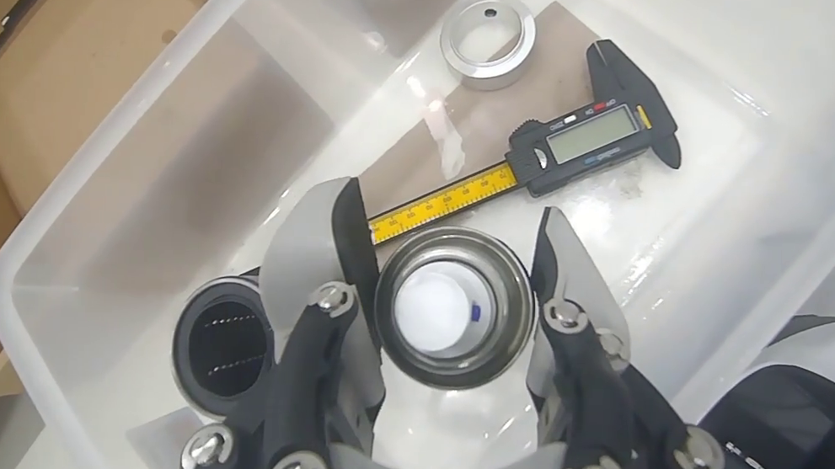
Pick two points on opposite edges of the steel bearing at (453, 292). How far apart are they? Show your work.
Actual size: about 4.5 cm
Opposite edges: (453, 226), (453, 389)
Size in the image = 389 - 226 = 163 px
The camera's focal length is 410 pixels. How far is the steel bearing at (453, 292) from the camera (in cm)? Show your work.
Distance = focal length * actual size / size in the image = 410 * 4.5 / 163 = 11.3 cm
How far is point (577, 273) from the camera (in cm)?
11.0
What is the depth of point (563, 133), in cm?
18.7
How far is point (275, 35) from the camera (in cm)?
15.9
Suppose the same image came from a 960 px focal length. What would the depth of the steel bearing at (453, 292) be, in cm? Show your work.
Distance = focal length * actual size / size in the image = 960 * 4.5 / 163 = 26.5 cm
